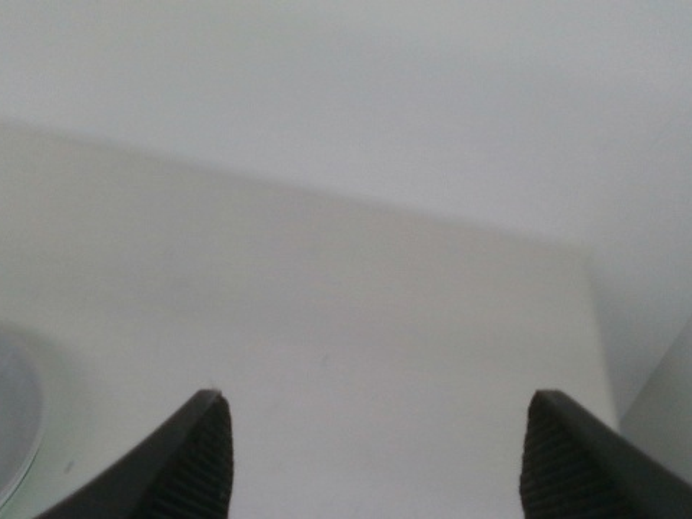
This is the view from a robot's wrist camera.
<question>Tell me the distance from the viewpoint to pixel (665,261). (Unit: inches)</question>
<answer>26.5</answer>
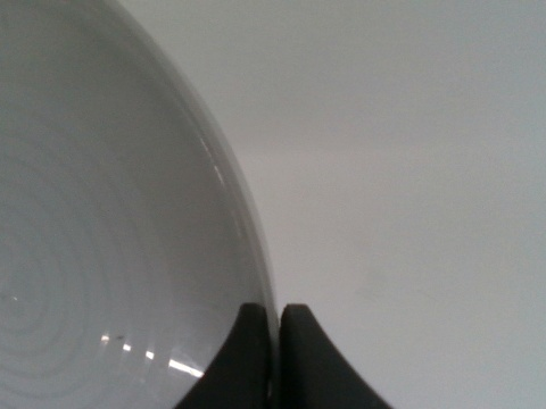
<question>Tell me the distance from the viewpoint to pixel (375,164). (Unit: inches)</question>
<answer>10.5</answer>
